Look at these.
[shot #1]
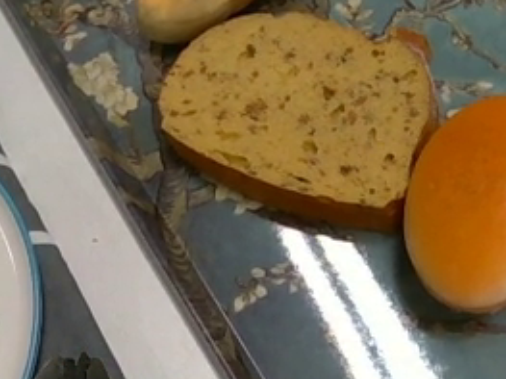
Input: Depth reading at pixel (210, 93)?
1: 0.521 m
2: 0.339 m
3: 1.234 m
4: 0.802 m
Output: 2
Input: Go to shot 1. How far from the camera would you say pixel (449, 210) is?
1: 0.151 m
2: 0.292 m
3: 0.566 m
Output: 2
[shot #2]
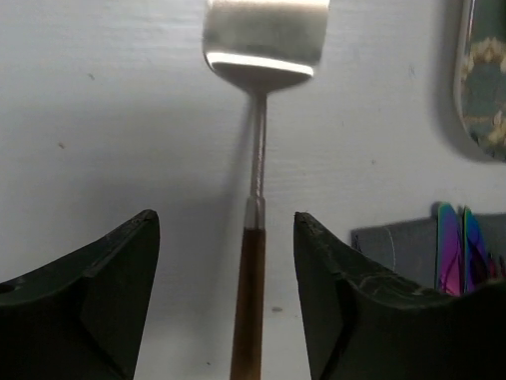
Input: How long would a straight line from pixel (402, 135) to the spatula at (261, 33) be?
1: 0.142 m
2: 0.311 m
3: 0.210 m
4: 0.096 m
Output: 4
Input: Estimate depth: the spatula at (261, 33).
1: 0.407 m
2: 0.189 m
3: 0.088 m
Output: 2
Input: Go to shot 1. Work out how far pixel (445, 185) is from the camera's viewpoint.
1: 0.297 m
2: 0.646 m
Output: 1
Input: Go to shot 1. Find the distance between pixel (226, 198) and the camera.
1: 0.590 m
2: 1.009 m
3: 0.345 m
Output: 3
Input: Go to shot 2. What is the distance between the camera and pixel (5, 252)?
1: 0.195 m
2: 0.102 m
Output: 1
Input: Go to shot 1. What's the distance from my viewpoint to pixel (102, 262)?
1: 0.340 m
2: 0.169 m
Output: 1
